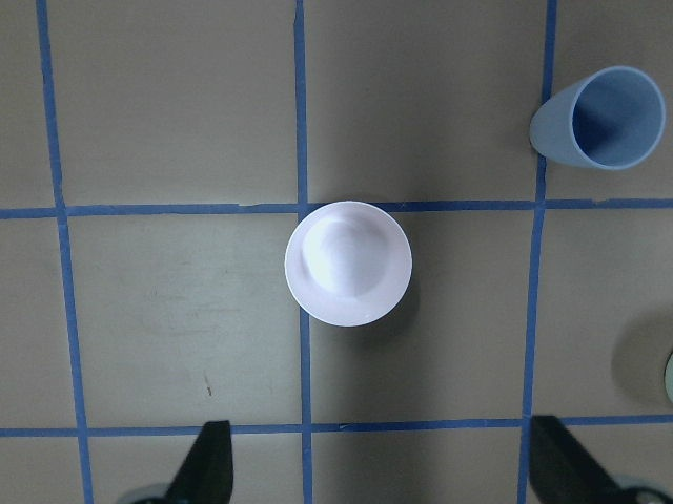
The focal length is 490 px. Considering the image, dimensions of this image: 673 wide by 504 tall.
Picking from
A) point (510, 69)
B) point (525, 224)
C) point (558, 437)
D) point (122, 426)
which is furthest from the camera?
point (122, 426)

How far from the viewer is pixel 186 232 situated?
495 millimetres

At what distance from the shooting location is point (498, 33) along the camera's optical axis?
1.524ft

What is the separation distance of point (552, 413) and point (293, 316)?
1.008ft

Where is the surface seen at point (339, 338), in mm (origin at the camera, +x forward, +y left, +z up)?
(522, 6, -94)

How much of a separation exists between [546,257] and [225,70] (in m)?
0.370

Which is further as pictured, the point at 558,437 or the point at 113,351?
the point at 113,351

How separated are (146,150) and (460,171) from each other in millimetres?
309

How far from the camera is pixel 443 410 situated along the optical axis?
1.773 ft

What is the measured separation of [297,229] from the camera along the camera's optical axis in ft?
1.496

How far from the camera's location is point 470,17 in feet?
1.512

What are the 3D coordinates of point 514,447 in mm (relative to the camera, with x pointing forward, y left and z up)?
(549, -189, -221)

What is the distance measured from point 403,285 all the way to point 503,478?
0.897ft

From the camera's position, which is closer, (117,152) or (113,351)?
(117,152)

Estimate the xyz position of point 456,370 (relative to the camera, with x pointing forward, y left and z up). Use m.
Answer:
(0.532, -0.121, -0.130)

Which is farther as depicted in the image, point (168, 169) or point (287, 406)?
point (287, 406)

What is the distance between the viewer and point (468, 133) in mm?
483

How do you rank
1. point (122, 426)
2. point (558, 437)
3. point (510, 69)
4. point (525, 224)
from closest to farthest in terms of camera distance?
point (558, 437), point (510, 69), point (525, 224), point (122, 426)

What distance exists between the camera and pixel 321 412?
0.537 meters

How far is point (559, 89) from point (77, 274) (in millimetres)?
515

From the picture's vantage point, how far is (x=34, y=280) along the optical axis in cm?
50.1

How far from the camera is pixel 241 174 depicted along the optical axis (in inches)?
19.12

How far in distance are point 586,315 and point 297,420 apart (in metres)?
0.331
